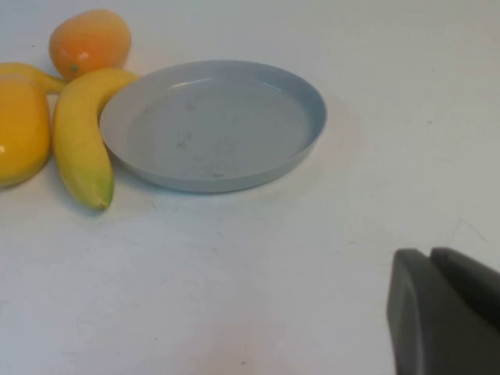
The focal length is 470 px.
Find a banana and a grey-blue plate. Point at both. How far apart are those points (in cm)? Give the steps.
Banana: pixel (77, 140), depth: about 31.7 cm
Grey-blue plate: pixel (308, 129), depth: about 36.3 cm
Offset across the image: about 16.2 cm
Depth offset = 36.3 - 31.7 = 4.6 cm
Distance = sqrt(offset across the image^2 + depth offset^2) = sqrt(16.2^2 + 4.6^2) = 16.8 cm
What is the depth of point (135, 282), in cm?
26.4
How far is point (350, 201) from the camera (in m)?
0.314
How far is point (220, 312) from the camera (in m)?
0.249
